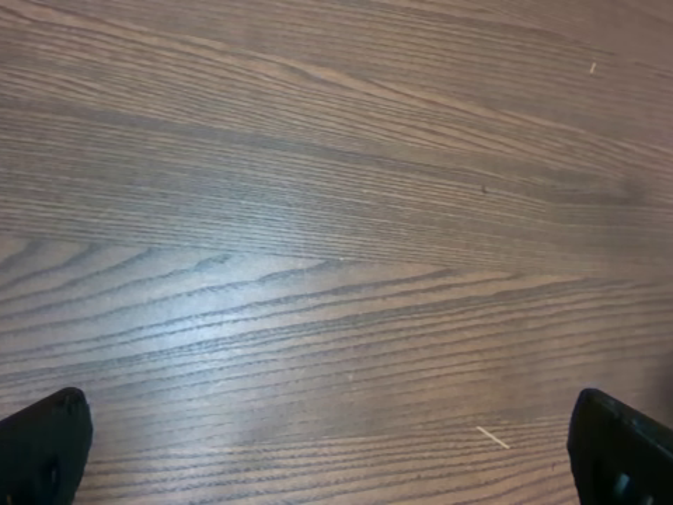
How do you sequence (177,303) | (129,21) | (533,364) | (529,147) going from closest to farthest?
(177,303), (129,21), (533,364), (529,147)

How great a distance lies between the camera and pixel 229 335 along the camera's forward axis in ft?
0.940

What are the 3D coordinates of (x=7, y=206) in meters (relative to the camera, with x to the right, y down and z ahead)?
(-0.188, -0.026, 0.253)

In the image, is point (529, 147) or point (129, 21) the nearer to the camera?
point (129, 21)

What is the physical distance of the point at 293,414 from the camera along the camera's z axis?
29.1cm

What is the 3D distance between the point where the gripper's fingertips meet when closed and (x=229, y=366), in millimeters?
201

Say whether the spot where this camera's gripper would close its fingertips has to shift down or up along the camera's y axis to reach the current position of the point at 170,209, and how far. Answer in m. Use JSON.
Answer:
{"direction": "up", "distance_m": 0.062}

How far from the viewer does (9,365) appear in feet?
0.771

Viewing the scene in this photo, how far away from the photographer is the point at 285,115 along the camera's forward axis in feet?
1.126

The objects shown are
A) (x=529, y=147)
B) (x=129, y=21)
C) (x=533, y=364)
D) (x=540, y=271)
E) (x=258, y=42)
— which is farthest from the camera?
(x=529, y=147)

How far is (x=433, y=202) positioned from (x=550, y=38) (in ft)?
0.913

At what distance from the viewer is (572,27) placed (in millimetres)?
529

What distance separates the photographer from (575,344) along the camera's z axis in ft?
1.335

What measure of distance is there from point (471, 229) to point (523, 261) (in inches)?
2.33

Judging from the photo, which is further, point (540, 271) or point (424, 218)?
point (540, 271)

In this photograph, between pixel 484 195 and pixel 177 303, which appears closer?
pixel 177 303

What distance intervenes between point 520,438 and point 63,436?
35.4cm

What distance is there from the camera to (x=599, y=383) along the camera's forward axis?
40.6cm

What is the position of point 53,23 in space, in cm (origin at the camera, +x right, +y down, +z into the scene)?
(-18.4, -14.9, 28.9)

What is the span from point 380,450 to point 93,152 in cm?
27.0

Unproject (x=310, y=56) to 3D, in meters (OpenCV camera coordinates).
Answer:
(-0.021, -0.158, 0.366)

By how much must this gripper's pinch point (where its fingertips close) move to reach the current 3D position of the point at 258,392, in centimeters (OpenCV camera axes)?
(-4.6, 5.4, 19.1)

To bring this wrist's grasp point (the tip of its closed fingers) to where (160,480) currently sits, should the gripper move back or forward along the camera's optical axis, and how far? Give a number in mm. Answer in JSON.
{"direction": "forward", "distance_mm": 156}

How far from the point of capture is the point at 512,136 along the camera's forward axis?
0.440m

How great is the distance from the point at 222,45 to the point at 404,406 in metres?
0.295

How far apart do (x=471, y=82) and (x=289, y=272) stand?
26.9cm

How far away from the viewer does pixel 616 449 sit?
7.6cm
